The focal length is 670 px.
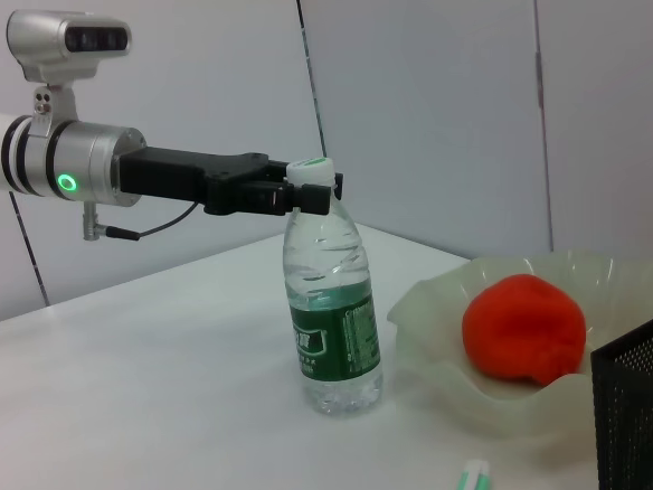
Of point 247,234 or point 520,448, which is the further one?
point 247,234

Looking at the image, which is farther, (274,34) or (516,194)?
(274,34)

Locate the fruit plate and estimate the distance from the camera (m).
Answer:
[441, 313], 0.528 m

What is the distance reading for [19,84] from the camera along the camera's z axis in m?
0.763

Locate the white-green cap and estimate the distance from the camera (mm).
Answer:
(313, 170), 447 mm

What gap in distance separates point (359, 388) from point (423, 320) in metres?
0.075

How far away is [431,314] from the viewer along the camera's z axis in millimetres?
521

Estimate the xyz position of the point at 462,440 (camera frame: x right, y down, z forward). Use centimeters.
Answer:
(8.6, 12.4, 43.1)

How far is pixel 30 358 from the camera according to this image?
2.202ft

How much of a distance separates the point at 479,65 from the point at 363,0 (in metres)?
0.191

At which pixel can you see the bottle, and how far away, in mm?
[330, 313], 458 mm

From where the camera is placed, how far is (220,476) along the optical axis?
43.7cm

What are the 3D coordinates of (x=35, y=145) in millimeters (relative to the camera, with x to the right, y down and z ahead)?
(-194, -66, 455)

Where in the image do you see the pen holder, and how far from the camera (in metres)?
(637, 425), 0.276 metres

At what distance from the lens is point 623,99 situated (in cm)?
52.2

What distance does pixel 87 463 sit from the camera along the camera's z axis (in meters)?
0.476

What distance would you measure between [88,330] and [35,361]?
68 millimetres

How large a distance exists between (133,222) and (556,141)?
20.45 inches

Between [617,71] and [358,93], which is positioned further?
[358,93]

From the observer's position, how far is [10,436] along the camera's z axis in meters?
0.530

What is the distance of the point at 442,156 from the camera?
729mm
